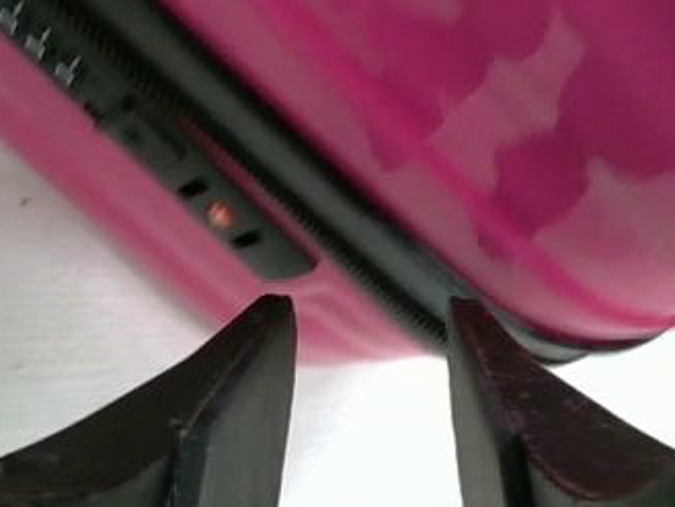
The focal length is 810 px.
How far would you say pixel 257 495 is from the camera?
0.369 ft

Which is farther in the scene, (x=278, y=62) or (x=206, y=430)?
(x=278, y=62)

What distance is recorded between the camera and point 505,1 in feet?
0.398

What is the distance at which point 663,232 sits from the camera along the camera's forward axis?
0.460ft

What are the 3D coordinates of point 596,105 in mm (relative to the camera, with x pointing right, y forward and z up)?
(42, 127, 24)

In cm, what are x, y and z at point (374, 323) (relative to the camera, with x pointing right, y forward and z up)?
(0.9, 20.0, -1.7)

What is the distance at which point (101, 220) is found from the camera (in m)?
0.240

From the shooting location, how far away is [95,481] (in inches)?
2.75

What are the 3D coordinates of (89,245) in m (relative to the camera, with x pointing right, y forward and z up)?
(-0.071, 0.238, 0.003)

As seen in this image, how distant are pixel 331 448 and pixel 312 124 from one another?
140mm

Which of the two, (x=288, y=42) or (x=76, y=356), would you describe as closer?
(x=288, y=42)

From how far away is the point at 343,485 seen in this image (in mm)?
269

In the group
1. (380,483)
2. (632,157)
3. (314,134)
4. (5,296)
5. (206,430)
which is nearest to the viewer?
(206,430)

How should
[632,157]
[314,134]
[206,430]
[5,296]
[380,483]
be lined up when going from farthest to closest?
[380,483] > [5,296] > [314,134] > [632,157] > [206,430]

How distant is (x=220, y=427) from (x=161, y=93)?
10.0 cm

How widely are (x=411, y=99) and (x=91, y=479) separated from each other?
96 mm

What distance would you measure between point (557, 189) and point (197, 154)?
0.080 meters

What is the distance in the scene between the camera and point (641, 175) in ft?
0.435

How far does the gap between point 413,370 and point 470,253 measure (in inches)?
5.42

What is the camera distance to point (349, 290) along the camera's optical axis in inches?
7.53

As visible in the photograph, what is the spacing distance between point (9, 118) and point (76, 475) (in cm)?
17.2

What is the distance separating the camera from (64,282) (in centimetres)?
23.2

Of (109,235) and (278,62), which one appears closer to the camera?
(278,62)
